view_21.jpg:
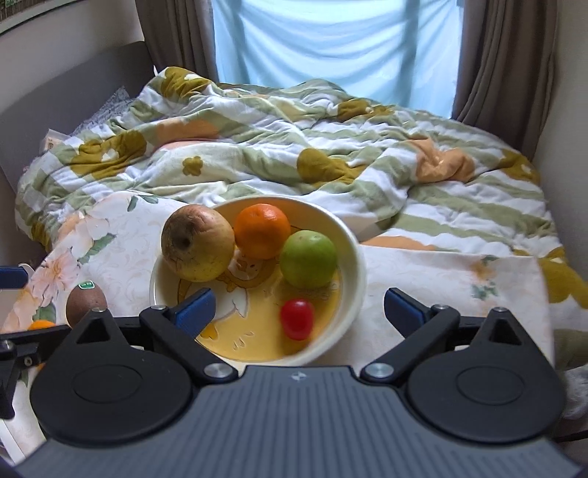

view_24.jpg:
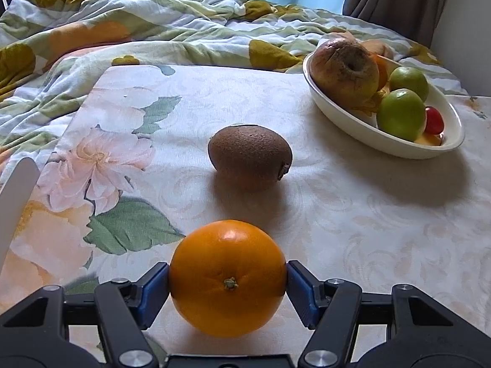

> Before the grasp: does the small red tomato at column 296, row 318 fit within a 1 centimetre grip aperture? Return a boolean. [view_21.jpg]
False
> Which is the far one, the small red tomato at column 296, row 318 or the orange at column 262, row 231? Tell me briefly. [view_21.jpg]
The orange, by depth.
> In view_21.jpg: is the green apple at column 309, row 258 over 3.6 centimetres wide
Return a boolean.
True
